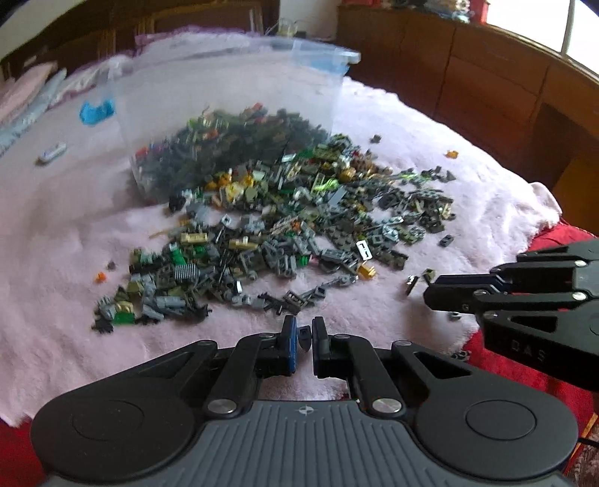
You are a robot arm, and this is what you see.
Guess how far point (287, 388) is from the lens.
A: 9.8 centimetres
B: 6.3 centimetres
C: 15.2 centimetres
C
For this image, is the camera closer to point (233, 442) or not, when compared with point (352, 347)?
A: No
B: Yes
B
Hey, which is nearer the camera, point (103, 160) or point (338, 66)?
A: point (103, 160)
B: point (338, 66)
B
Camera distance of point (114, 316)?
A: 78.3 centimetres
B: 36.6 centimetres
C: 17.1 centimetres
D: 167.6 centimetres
C
